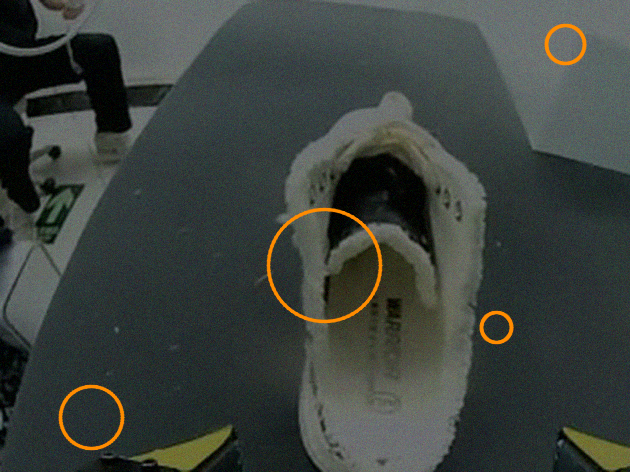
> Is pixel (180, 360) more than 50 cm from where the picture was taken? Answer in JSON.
{"estimate": false}
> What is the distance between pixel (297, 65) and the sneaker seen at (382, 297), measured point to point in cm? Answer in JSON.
{"estimate_cm": 34.2}
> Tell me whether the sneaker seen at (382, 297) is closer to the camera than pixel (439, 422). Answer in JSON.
{"estimate": false}
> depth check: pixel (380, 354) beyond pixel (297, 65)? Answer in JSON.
{"estimate": false}
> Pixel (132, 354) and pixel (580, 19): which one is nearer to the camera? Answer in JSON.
{"estimate": "pixel (132, 354)"}
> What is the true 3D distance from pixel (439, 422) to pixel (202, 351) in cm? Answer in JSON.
{"estimate_cm": 13.8}
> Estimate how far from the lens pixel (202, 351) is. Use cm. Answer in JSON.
{"estimate_cm": 23.6}
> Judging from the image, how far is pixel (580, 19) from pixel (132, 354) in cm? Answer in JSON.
{"estimate_cm": 43.1}
